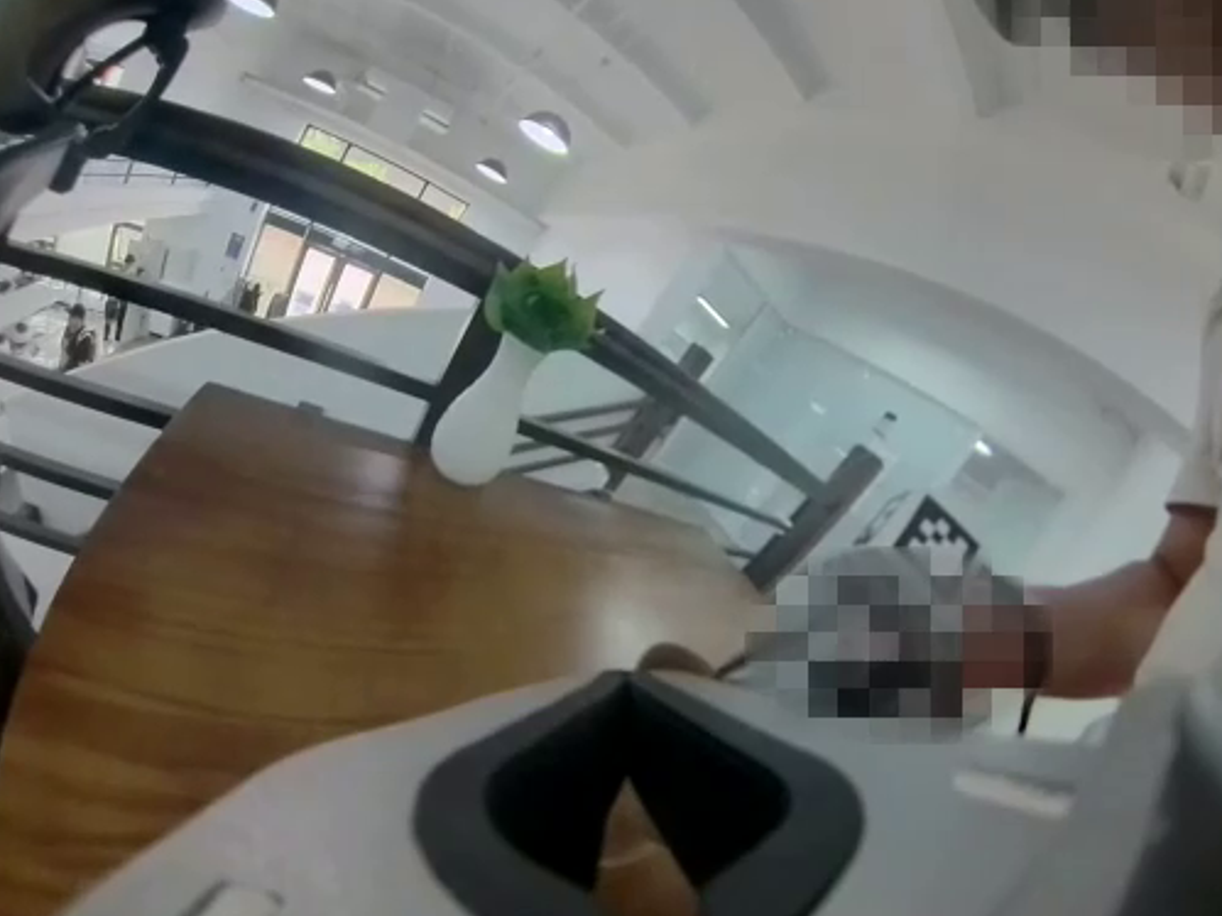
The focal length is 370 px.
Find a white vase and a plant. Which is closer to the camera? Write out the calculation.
White vase: pixel (476, 434), depth ≈ 46.0 cm
Plant: pixel (530, 302), depth ≈ 38.8 cm
Comparison: 38.8 < 46.0
Closer: plant
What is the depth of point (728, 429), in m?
0.941
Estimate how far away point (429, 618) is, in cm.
29.6
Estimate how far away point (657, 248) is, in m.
3.557
